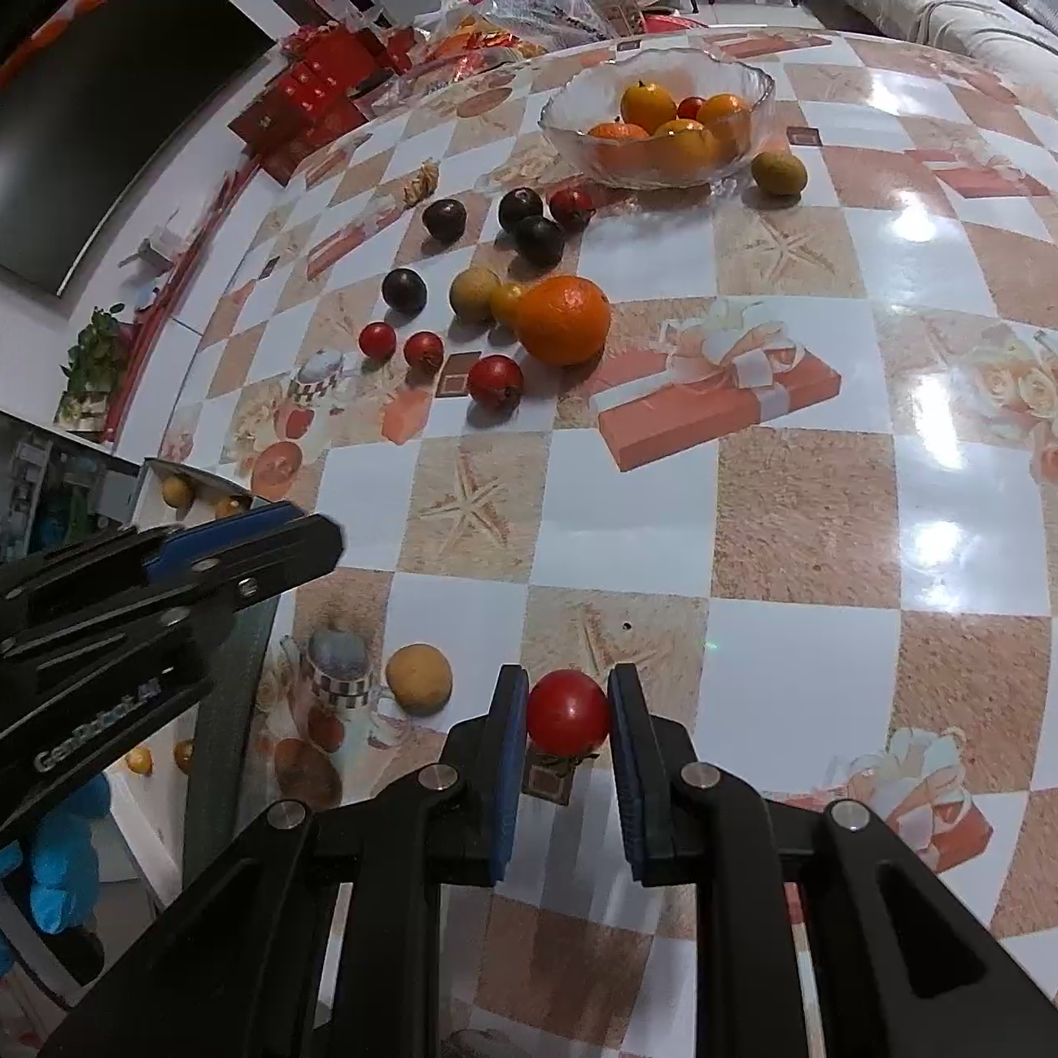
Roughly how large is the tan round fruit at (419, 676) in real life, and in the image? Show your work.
True size ~ 2.7 cm
Edge pixels: (404, 646), (436, 711)
Apparent size = sqrt((436 - 404)**2 + (711 - 646)**2) = 72 px
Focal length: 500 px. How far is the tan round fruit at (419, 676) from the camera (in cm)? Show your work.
Depth = focal length * true size / apparent size = 500 * 2.7 / 72 = 18.8 cm
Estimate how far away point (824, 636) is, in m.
0.146
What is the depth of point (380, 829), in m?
0.066
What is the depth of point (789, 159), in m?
0.163
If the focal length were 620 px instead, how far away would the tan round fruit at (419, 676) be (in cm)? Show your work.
Depth = focal length * true size / apparent size = 620 * 2.7 / 72 = 23.2 cm
